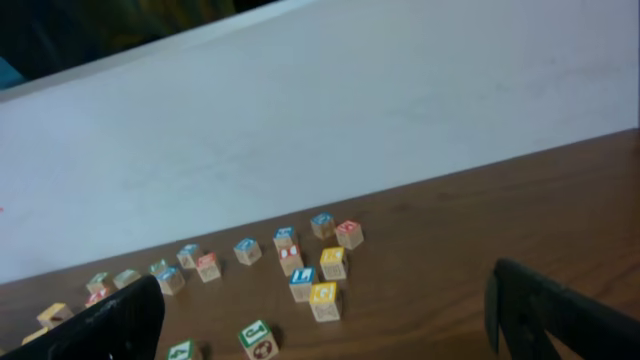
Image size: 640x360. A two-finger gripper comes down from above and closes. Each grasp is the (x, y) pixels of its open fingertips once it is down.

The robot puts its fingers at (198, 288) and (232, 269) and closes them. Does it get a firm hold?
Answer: No

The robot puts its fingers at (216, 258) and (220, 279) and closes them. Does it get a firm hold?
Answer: Yes

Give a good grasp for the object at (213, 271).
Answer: [[189, 279], [232, 264]]

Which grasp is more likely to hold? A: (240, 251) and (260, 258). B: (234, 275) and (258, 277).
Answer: A

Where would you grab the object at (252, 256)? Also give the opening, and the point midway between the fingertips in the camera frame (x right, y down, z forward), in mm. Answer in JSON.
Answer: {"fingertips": [[234, 254], [257, 264]], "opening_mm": 69, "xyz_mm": [-117, 131, 529]}

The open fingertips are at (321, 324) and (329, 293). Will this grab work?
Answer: Yes

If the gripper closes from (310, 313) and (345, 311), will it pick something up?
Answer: Yes

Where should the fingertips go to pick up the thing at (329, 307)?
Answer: [[307, 309], [350, 305]]

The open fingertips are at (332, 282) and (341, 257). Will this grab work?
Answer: Yes

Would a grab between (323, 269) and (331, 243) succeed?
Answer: No

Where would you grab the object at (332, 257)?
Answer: [[318, 270], [355, 268]]

